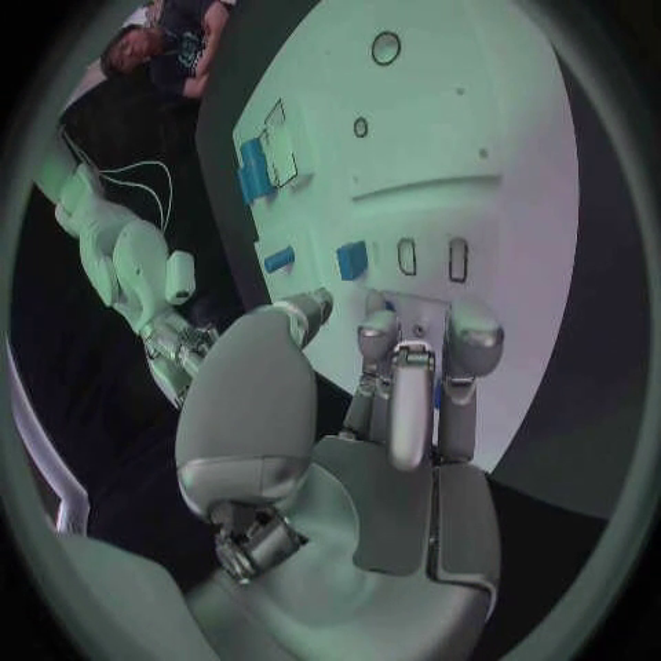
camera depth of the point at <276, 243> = 0.276 m
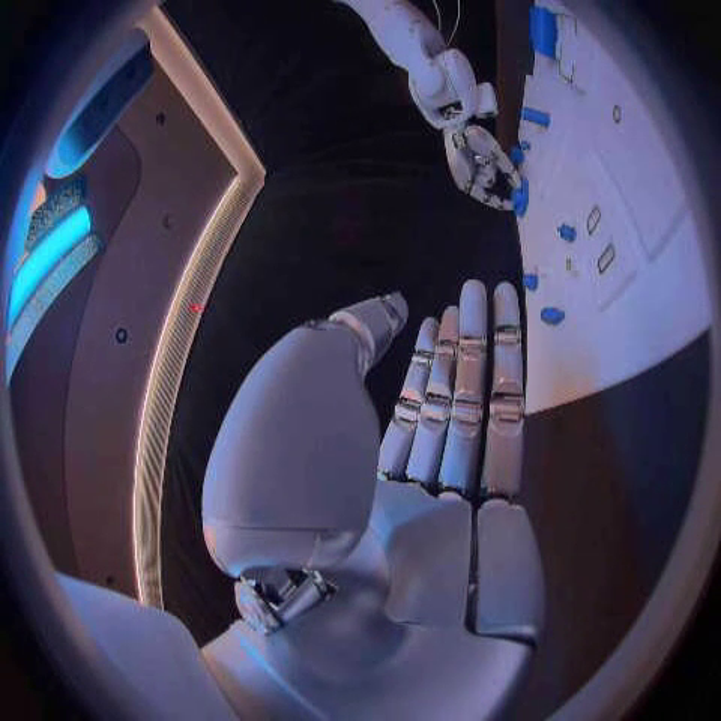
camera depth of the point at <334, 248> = 0.645 m
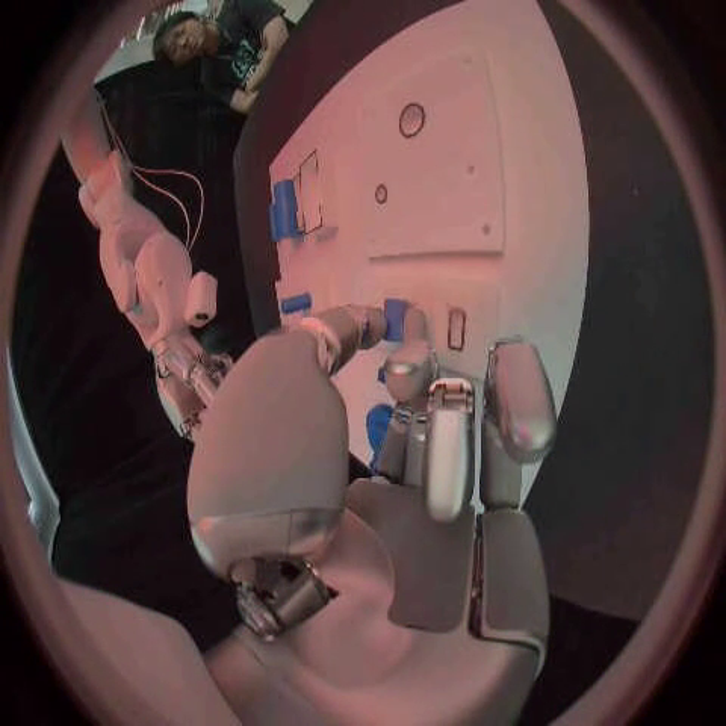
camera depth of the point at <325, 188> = 0.184 m
